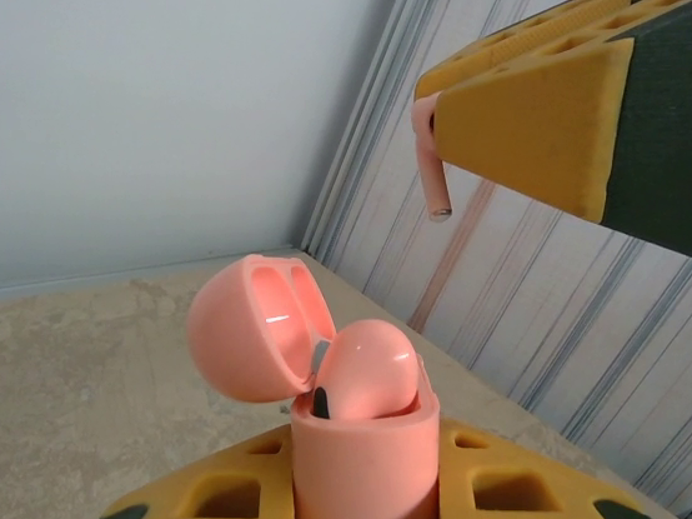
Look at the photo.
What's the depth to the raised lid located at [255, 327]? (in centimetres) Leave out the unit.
6.2
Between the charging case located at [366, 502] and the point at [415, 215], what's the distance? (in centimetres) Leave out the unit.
79.7
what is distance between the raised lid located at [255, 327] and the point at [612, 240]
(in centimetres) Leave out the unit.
72.6
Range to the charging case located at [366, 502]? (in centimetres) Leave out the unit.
5.9
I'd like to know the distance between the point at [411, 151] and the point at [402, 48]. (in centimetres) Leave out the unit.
17.3
